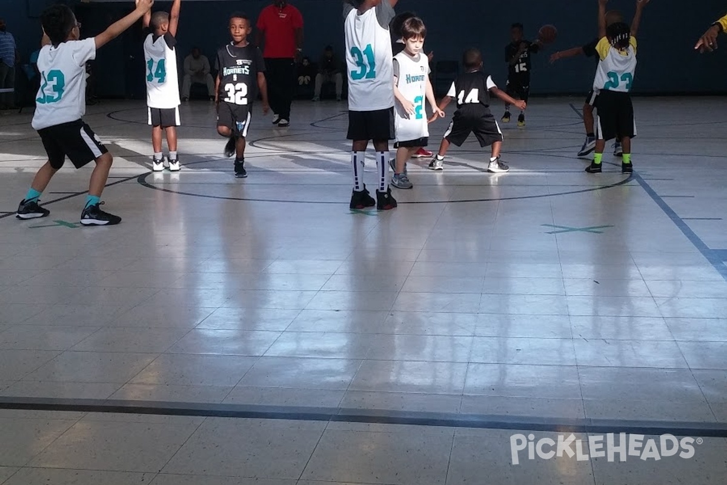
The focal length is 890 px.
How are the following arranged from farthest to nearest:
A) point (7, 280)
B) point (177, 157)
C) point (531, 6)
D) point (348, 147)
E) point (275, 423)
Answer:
point (531, 6), point (348, 147), point (177, 157), point (7, 280), point (275, 423)

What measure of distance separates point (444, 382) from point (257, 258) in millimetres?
2352

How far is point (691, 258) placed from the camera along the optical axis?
5160 mm

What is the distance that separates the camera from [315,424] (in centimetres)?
294

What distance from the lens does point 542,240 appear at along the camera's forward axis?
5719mm

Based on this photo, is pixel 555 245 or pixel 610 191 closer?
pixel 555 245

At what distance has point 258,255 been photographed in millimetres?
5477

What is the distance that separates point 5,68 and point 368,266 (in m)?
16.2

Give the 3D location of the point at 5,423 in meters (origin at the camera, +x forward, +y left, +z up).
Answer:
(2.98, 1.20, -0.61)

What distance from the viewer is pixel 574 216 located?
6.52m

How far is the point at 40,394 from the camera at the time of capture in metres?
3.23

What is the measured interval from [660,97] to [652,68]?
1.27m

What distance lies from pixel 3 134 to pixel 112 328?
1105 cm

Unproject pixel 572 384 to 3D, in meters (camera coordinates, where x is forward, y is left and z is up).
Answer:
(3.24, -0.76, -0.52)

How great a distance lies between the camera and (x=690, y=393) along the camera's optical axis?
10.3ft

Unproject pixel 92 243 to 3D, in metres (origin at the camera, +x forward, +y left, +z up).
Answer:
(5.88, 1.79, -0.01)

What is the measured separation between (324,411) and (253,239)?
3000 mm

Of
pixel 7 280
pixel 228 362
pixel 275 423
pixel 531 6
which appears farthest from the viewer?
pixel 531 6

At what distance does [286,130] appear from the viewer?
560 inches

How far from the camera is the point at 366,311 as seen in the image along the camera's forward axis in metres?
4.25

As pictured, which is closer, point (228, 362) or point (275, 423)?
point (275, 423)

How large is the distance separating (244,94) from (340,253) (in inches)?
143

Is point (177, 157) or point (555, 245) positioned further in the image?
point (177, 157)
